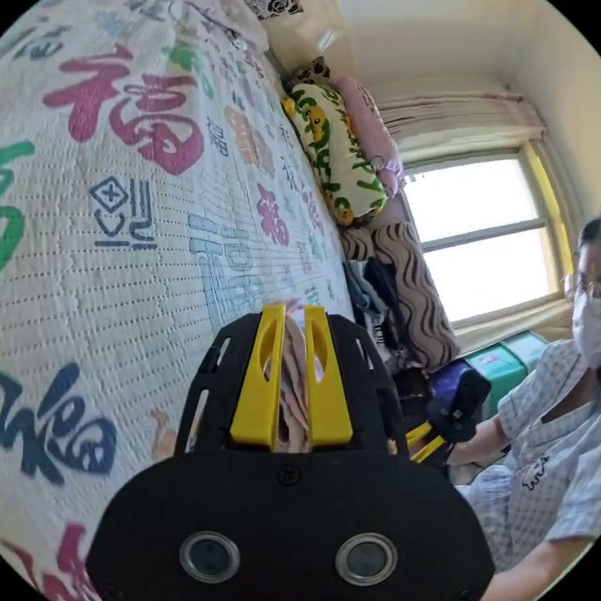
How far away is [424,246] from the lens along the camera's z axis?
4.722 ft

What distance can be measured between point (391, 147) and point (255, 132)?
2.938 ft

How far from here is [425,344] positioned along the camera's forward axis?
1.186m

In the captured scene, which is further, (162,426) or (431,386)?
(431,386)

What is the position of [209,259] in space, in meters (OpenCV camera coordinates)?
(-0.086, -0.039, 0.196)

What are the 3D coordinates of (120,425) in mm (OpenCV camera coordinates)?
(-102, 71, 88)

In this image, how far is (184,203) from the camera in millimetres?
172

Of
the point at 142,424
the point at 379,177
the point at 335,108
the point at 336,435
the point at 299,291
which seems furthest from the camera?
the point at 379,177

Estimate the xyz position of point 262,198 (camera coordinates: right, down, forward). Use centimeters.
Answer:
(-6.2, -17.1, 34.3)

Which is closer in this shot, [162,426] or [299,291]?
[162,426]

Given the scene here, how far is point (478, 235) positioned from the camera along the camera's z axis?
1.292 m

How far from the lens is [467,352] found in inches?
46.12

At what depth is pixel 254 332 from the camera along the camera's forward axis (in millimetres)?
99

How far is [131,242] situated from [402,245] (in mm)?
1344

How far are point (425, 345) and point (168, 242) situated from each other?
1.375m

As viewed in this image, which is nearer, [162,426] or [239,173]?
[162,426]

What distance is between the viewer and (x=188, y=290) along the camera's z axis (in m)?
0.164

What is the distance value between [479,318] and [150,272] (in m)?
1.842

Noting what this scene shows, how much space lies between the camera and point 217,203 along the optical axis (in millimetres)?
227

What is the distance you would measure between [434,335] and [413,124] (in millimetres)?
1425

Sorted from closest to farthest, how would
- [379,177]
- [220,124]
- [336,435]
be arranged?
[336,435] < [220,124] < [379,177]

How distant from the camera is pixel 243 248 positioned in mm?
264

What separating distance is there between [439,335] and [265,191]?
1.268 meters
